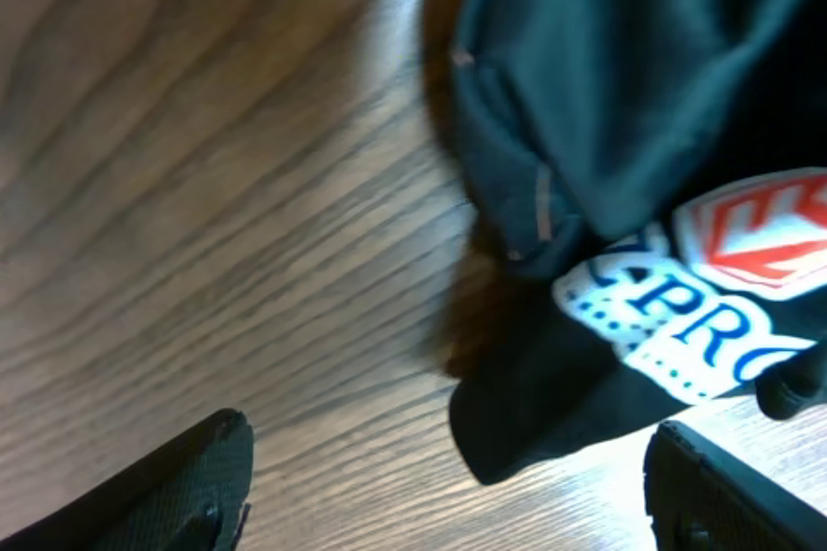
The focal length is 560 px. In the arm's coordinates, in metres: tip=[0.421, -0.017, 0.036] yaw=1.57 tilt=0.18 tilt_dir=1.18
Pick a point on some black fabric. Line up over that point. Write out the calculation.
Black fabric: at (698, 61)
Going straight down, the gripper lands at: (419, 290)
Error right in the image ≈ 0.034 m
Error up in the image ≈ 0.061 m
Image right, in the arm's axes = (cos(yaw), sin(yaw)) = (cos(1.57), sin(1.57)) = (0.001, 1.000)
Image up, in the arm's axes = (-sin(yaw), cos(yaw)) = (-1.000, 0.001)
Move = error right * image right + error up * image up = 0.034 * (0.001, 1.000) + 0.061 * (-1.000, 0.001) = (-0.061, 0.034) m
Goal = tip + move = (0.421, -0.017) + (-0.061, 0.034) = (0.360, 0.017) m
Distance to move = sqrt((-0.061)^2 + 0.034^2) = 0.070 m
Already lined up (within 0.02 m)? 0.070 >= 0.02, so no
